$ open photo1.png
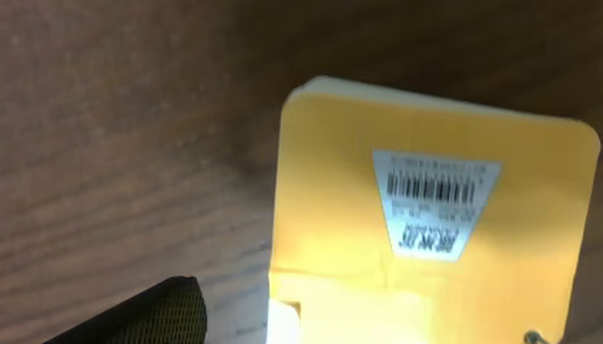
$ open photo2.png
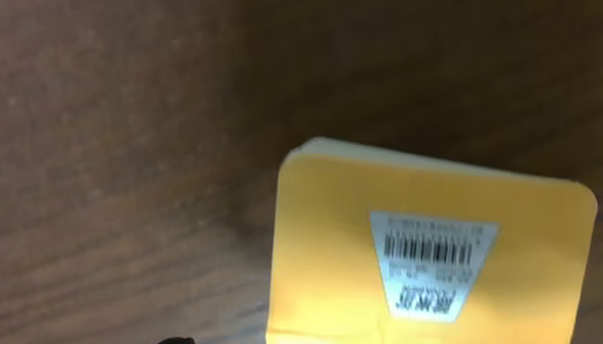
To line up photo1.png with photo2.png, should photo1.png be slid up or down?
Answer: down
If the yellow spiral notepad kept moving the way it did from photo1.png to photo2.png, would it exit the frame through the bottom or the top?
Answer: the bottom
